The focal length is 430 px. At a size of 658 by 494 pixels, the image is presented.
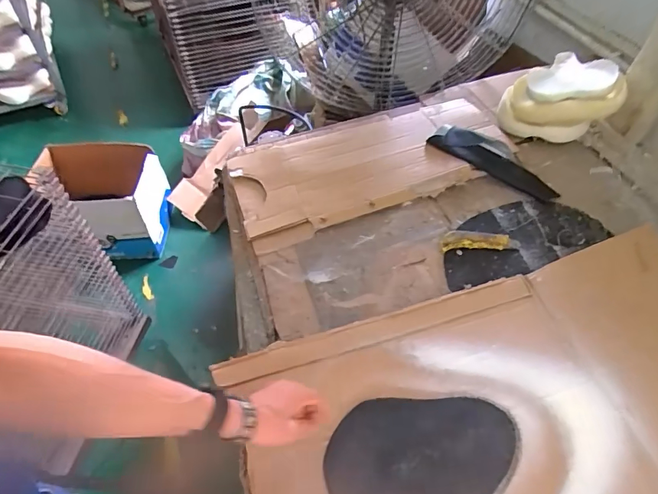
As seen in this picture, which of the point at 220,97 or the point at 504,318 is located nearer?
the point at 504,318

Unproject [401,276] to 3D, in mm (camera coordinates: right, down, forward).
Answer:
(132, 53, 777)

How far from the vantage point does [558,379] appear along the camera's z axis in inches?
25.56

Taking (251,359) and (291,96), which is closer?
(251,359)

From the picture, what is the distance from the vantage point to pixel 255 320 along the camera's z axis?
2.534ft

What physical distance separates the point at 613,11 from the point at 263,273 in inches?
55.16

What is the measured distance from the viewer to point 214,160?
80.91 inches

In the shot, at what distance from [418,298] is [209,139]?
1.565m

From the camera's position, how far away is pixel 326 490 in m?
0.582

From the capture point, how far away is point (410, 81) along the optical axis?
4.057ft

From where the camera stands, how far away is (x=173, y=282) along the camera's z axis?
1763 mm

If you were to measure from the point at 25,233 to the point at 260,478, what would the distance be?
0.792 metres

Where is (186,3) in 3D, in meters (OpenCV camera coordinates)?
(-0.694, -1.183, 2.074)

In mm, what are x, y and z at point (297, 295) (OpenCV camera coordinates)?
(-58, 89, 777)

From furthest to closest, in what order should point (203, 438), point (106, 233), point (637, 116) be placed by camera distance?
point (106, 233) > point (203, 438) > point (637, 116)

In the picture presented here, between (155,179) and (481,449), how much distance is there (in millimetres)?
1653

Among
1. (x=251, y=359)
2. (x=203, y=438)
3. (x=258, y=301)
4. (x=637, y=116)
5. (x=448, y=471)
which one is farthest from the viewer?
(x=203, y=438)

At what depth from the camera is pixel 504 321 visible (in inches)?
28.15

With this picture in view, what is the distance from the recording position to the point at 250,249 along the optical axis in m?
0.867

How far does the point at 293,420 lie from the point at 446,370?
271mm

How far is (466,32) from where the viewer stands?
44.59 inches

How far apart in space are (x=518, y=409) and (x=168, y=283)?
58.02 inches

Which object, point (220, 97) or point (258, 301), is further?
point (220, 97)
